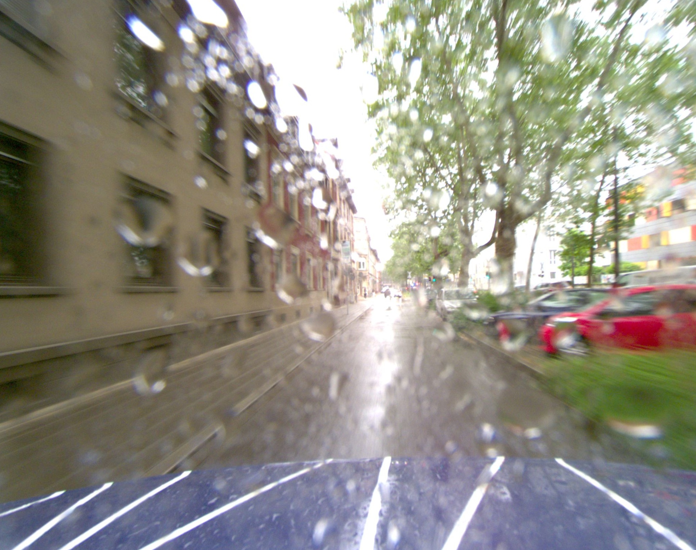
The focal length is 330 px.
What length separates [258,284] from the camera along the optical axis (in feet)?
39.2

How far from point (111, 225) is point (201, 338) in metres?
3.18

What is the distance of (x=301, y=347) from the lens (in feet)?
32.0

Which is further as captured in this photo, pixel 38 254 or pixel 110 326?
pixel 110 326

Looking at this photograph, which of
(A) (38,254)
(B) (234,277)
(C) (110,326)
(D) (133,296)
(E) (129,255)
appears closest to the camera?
(A) (38,254)

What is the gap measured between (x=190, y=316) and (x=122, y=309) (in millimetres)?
1875

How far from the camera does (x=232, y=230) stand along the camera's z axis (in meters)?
10.1

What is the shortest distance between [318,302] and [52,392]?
1564cm

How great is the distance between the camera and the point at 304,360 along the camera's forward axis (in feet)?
26.1

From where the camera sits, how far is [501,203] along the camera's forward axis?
422 inches

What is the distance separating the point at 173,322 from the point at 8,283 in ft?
9.28

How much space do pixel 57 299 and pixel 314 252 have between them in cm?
1516

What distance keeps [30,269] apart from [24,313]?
58cm

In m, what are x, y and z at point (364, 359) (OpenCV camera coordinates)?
(0.45, 2.02, 7.94)

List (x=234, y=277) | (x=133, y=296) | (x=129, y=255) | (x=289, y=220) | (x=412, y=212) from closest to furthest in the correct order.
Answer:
(x=133, y=296), (x=129, y=255), (x=234, y=277), (x=289, y=220), (x=412, y=212)

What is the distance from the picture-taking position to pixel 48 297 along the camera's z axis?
488cm

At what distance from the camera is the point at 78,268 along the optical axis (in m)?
5.39

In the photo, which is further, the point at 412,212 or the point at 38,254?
the point at 412,212

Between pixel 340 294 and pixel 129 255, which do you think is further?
pixel 340 294

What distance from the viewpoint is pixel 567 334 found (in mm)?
5891

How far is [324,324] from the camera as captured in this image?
15809mm

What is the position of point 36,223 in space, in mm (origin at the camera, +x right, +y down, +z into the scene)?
(-3928, -647, 4874)

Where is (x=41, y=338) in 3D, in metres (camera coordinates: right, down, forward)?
(-3.86, 0.83, 4.77)
